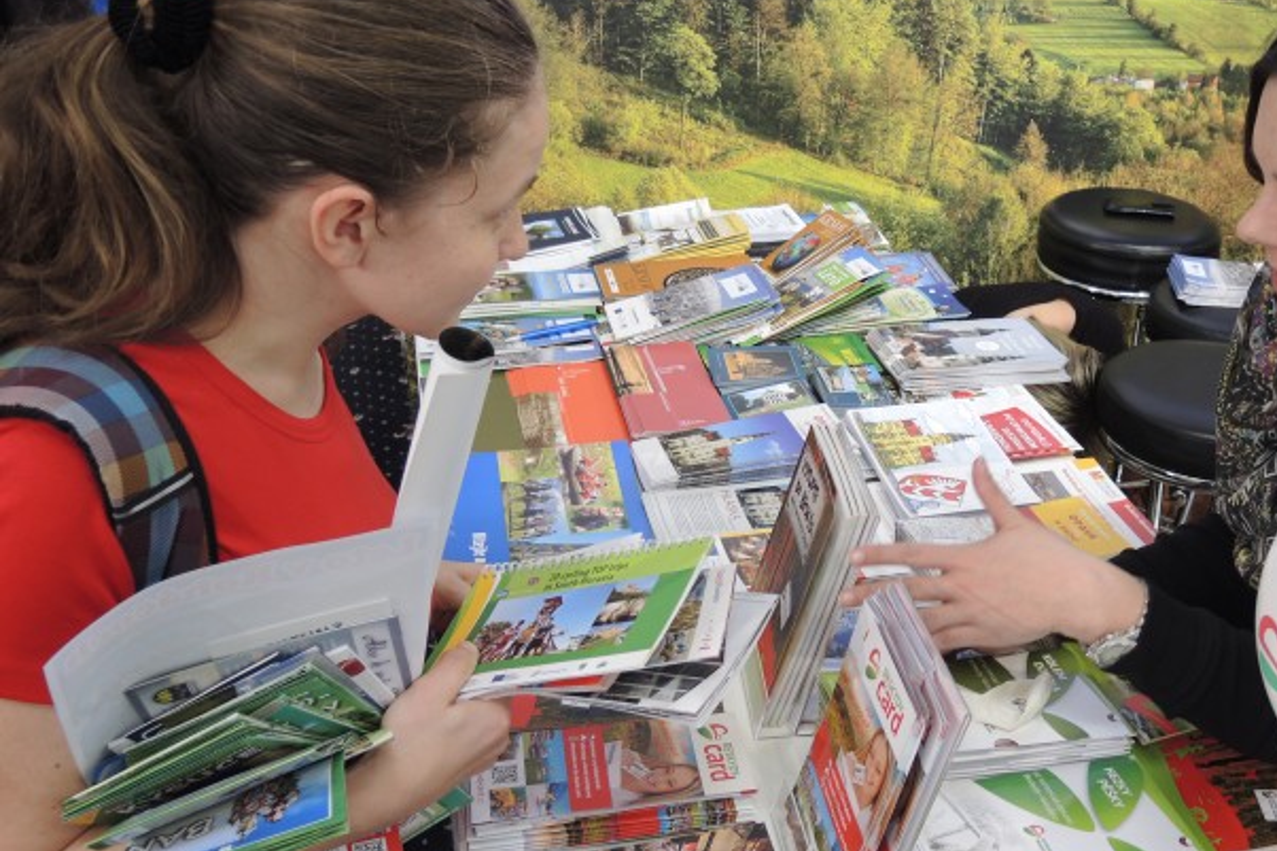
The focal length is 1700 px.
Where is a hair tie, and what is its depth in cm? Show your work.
Pixel: (166, 22)
Edges: (119, 39), (211, 3)
Size in pixels = √((211 - 119)² + (39 - 3)²) = 99 px
True size ≈ 6.2 cm
Depth = focal length × true size / size in pixels = 1700 × 6.2 / 99 = 106.5 cm
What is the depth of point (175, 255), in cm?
107.1
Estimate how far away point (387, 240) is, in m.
1.136
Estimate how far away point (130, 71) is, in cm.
107.8
